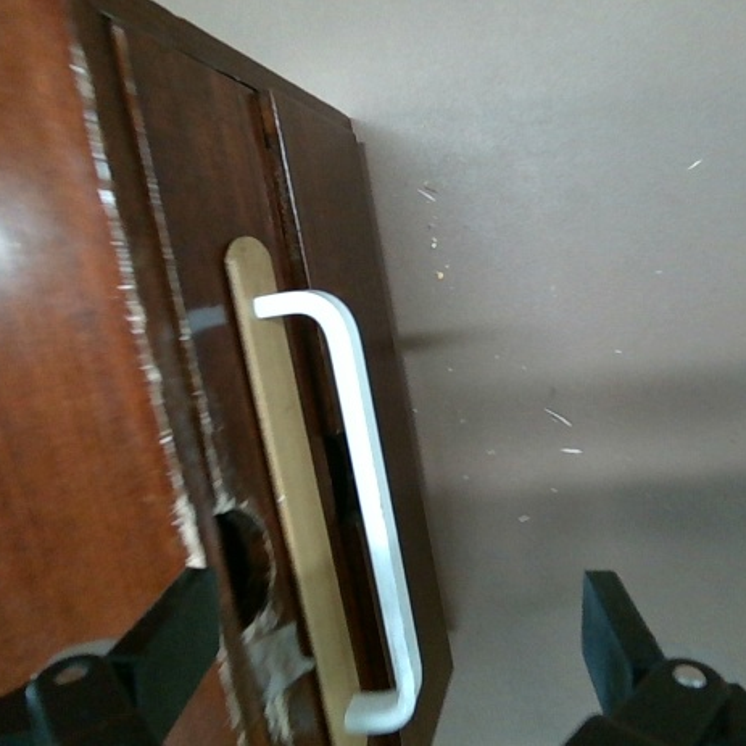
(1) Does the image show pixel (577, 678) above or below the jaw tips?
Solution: below
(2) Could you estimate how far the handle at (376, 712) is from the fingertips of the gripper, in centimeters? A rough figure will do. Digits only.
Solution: 9
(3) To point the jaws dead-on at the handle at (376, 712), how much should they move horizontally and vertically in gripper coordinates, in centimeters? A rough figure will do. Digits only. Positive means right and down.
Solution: (-1, 7)
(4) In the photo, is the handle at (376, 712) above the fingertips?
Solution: no
